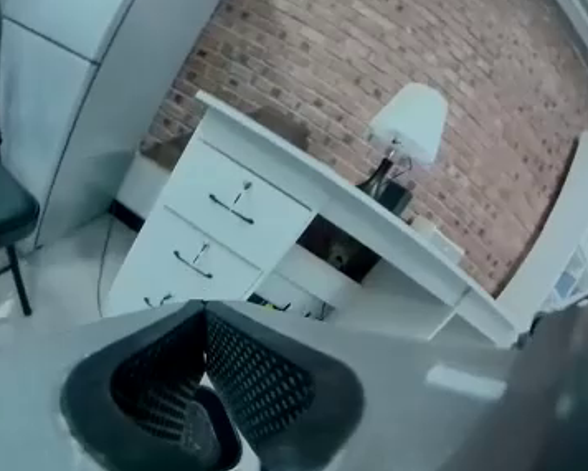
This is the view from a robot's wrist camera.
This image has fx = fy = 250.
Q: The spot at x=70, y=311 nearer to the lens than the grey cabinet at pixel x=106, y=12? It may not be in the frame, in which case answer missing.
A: nope
